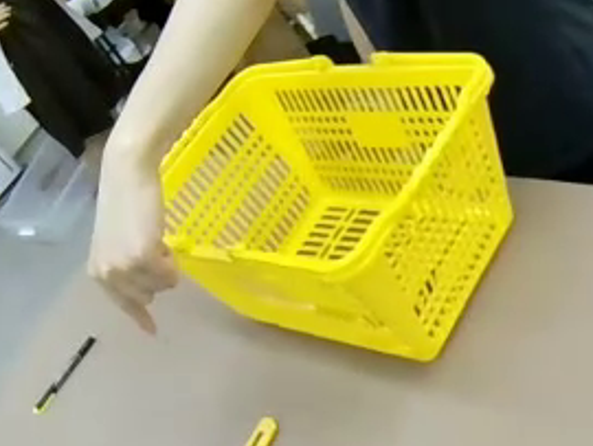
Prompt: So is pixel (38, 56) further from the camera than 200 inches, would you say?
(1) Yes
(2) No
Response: (2)

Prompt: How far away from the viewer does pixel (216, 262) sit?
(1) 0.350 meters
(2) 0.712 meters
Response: (2)

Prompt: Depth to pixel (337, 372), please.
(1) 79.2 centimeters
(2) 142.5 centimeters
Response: (1)

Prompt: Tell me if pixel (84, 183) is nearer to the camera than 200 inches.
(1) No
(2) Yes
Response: (2)

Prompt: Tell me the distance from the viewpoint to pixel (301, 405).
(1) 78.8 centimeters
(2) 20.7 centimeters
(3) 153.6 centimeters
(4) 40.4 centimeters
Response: (1)

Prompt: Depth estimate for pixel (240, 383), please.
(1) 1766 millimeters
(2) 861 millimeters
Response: (2)

